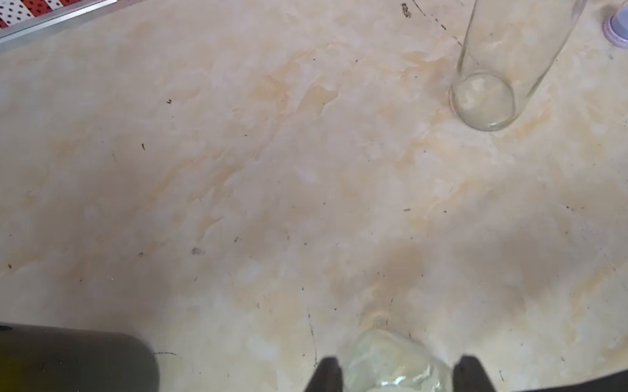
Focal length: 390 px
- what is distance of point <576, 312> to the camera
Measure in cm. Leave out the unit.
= 29.8
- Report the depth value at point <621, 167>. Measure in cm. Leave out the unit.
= 32.8
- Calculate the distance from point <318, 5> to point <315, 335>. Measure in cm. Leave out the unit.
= 32.3
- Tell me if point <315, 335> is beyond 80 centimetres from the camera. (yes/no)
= No.
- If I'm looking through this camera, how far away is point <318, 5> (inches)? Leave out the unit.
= 17.1
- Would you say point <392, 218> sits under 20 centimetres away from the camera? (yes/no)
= No.
